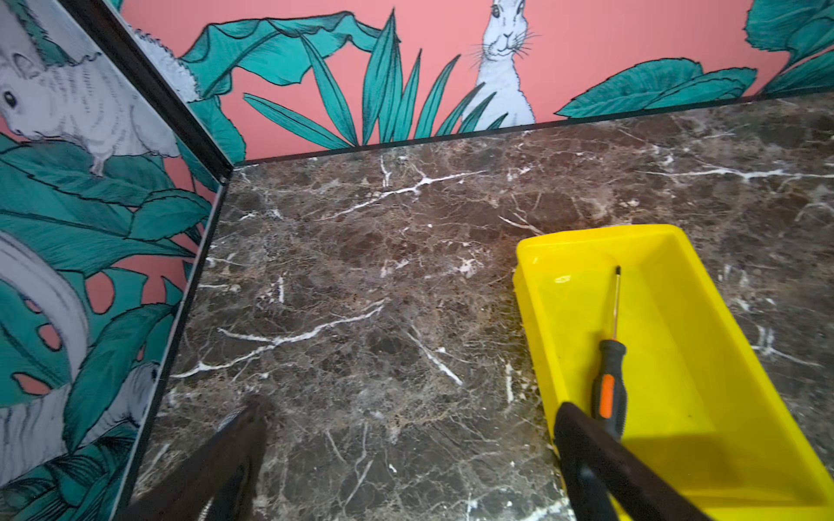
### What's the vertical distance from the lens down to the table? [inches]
Roughly 14.3 inches

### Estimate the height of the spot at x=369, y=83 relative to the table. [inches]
Roughly 4.0 inches

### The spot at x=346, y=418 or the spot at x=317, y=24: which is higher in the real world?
The spot at x=317, y=24

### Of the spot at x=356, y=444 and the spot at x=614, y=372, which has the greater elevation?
The spot at x=614, y=372

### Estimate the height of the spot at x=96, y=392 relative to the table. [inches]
Roughly 1.1 inches

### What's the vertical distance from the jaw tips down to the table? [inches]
Roughly 10.1 inches

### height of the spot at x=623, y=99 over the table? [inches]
Roughly 0.9 inches

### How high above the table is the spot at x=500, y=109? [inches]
Roughly 1.2 inches

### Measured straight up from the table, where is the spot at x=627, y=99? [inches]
Roughly 0.9 inches

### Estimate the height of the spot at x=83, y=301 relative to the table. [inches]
Roughly 3.2 inches

